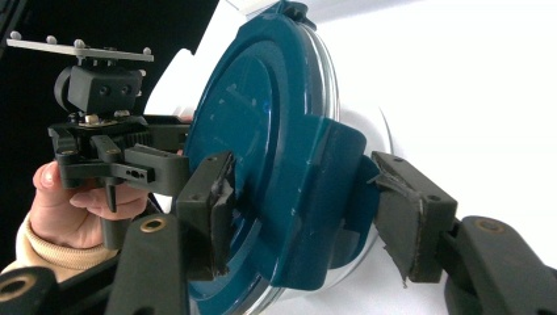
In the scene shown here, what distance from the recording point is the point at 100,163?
170 millimetres

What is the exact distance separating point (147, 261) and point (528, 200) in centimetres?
12.9

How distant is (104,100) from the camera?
0.222 metres

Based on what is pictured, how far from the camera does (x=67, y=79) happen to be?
0.211 meters

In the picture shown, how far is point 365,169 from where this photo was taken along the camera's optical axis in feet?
0.301

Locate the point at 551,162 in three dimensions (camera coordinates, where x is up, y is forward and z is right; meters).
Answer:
(-0.002, 0.105, 0.101)

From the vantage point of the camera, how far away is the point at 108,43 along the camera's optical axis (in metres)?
0.991

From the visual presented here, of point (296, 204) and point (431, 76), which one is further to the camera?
point (431, 76)

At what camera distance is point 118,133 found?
0.716 feet

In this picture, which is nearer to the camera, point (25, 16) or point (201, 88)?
point (201, 88)

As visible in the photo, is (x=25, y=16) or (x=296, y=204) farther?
(x=25, y=16)

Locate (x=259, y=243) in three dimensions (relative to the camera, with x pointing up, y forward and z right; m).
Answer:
(-0.027, 0.088, -0.006)

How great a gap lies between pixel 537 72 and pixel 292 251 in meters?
0.126

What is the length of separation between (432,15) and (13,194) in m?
1.317

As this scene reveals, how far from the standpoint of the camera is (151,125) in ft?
0.770

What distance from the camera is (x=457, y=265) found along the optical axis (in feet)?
0.203

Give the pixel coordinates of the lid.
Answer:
[263,118]

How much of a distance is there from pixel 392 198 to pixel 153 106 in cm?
33.3
